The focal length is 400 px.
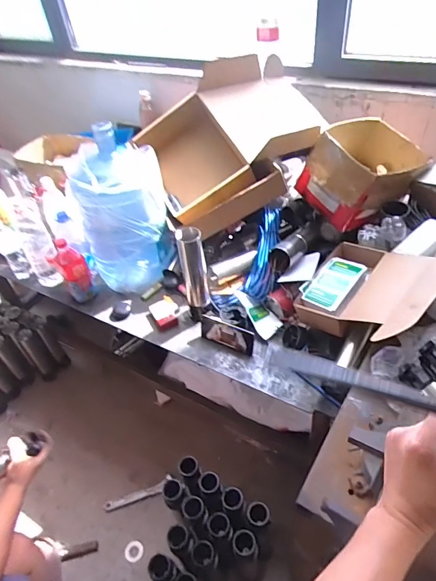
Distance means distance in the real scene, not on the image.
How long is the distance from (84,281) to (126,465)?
2.570 feet

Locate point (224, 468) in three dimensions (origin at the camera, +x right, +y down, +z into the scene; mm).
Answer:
(24, 689, 1557)

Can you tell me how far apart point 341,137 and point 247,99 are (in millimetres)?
358

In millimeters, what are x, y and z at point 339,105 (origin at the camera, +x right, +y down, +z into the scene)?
(477, -725, 1577)

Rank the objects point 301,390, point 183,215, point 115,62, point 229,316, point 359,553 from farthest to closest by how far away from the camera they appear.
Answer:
point 115,62, point 183,215, point 229,316, point 301,390, point 359,553

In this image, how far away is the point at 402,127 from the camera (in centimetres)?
151.0

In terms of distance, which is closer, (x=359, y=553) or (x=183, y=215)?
(x=359, y=553)

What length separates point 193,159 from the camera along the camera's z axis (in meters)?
1.43

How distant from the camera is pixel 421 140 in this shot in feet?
4.91

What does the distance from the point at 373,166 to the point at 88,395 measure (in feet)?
4.60

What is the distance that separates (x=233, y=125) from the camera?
1.33 meters

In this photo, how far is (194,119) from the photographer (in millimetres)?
1396

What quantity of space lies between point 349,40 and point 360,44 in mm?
43

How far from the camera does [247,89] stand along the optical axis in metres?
1.44

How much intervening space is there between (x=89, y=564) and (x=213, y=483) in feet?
2.10

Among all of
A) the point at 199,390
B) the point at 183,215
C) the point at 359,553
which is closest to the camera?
the point at 359,553

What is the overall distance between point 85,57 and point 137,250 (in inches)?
65.11

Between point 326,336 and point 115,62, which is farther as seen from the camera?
point 115,62

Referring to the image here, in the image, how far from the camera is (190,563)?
102.8cm

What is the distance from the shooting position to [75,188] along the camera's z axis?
1.21 metres

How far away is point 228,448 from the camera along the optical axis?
5.141 feet

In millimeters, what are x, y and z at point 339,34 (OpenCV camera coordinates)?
(460, -966, 1522)

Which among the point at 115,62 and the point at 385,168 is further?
the point at 115,62
